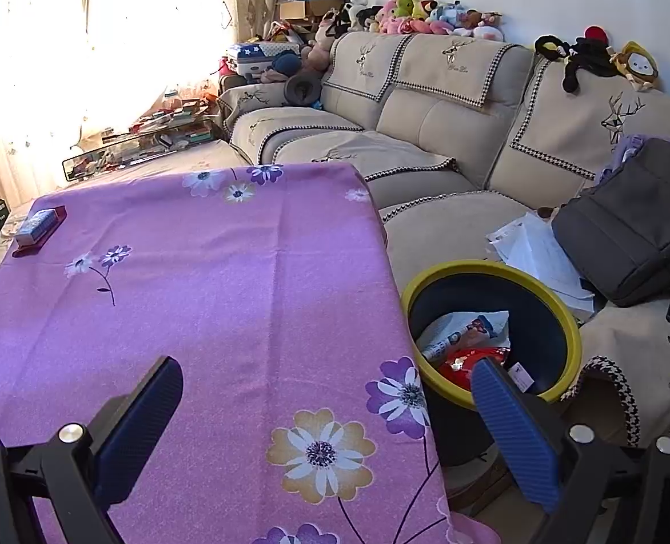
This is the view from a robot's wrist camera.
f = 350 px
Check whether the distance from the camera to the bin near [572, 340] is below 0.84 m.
yes
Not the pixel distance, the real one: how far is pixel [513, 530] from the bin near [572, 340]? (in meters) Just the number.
0.69
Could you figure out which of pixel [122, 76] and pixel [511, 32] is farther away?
pixel [122, 76]
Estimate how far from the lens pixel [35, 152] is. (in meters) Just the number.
1.93
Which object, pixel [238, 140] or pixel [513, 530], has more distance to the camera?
pixel [238, 140]
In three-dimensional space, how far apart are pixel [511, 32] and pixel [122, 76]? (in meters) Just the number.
2.67
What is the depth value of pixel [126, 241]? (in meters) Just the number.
0.42
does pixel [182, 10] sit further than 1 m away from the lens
yes
